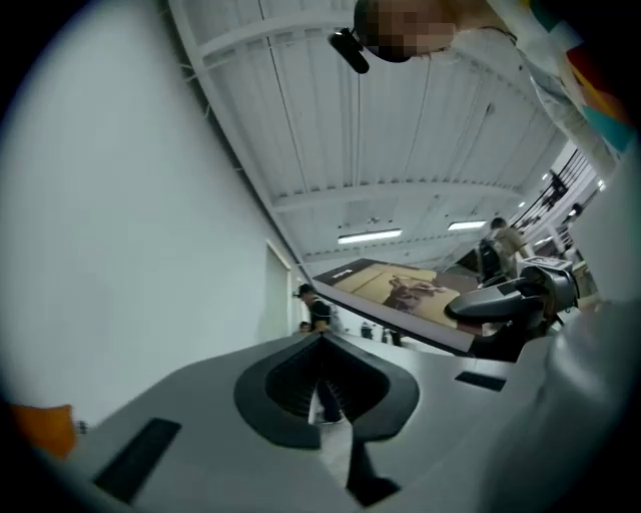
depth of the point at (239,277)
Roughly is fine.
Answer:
153 cm.
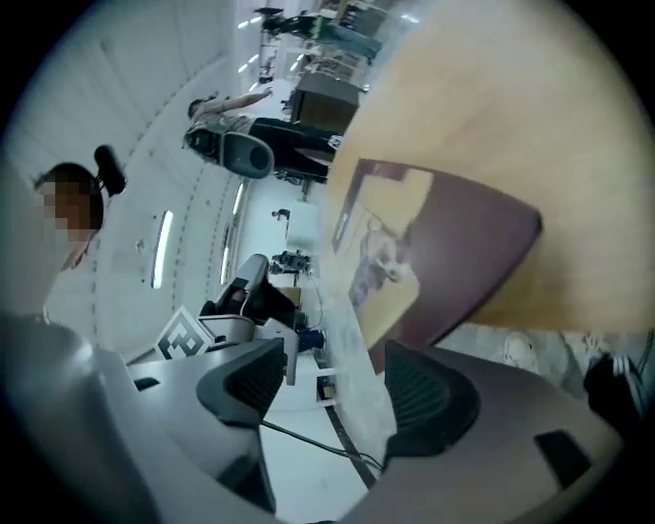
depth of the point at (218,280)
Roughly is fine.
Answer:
466 cm.
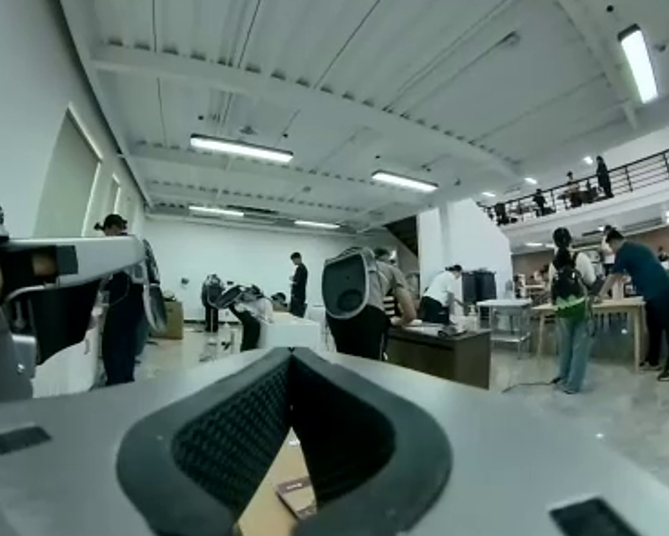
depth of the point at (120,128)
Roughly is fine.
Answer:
240 cm.
